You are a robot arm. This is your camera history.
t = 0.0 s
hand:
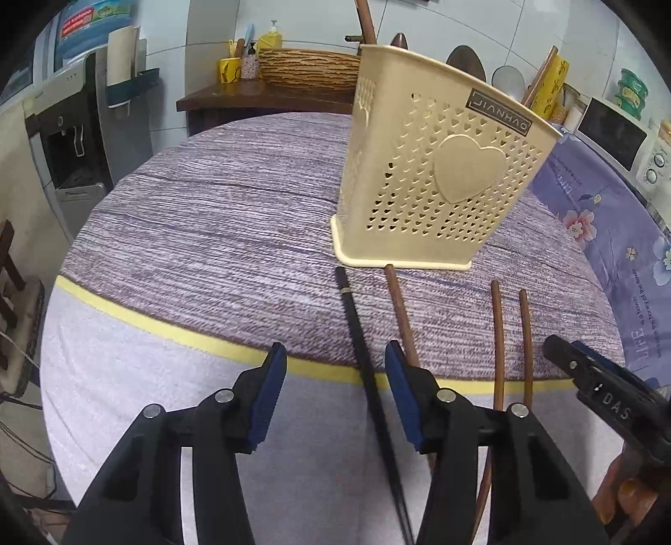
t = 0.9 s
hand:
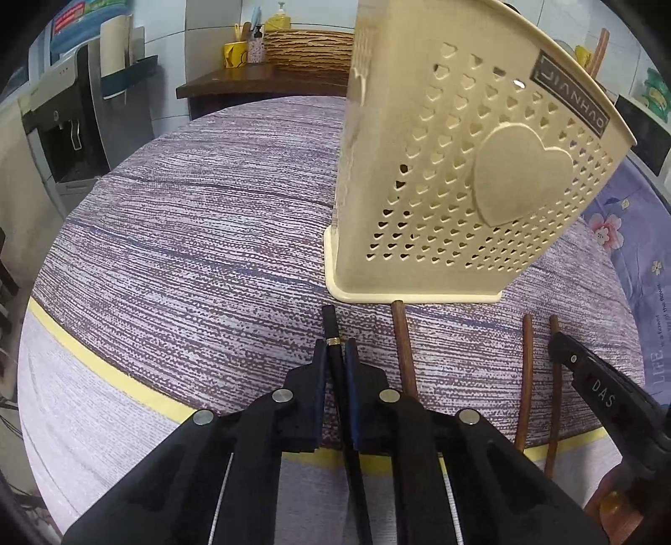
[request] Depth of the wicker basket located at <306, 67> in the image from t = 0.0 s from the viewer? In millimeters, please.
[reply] The camera is 505 mm from the wicker basket located at <306, 67> in the image from t = 0.0 s.
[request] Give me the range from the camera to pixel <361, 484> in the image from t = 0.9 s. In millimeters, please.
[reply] Approximately 89 mm.
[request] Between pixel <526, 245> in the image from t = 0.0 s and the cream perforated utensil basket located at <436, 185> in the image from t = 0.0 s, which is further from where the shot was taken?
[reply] I think pixel <526, 245> in the image from t = 0.0 s.
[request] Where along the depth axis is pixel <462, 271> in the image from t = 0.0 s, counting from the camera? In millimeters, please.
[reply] Depth: 219 mm.
